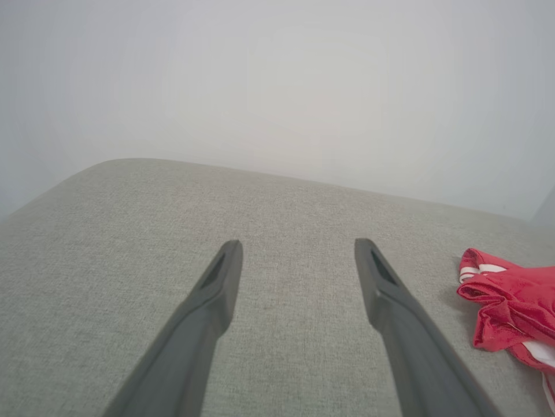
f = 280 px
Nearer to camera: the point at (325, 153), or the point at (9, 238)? The point at (9, 238).
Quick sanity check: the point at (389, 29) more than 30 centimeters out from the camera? Yes.
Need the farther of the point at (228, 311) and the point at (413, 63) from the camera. The point at (413, 63).
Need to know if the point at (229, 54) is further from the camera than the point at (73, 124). No.
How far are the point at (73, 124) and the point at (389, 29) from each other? About 74.3 centimeters.
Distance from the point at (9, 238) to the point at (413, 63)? About 68.8 centimeters.
